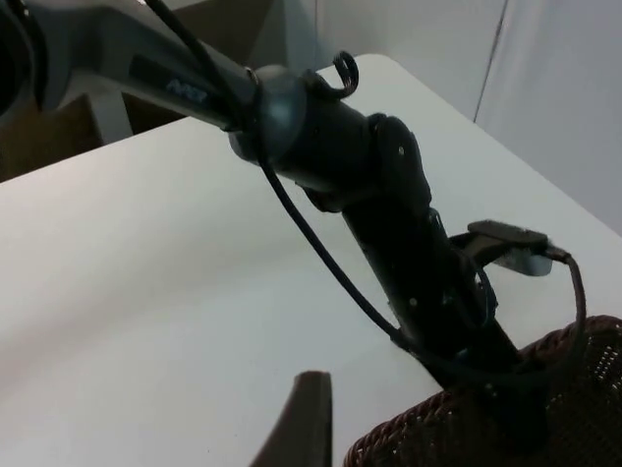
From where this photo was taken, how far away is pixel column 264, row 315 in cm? around 60.6 cm
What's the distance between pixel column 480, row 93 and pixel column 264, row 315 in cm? around 41.5 cm
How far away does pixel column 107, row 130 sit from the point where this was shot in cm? around 122.5 cm
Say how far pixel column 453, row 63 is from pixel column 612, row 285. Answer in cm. around 35.2 cm
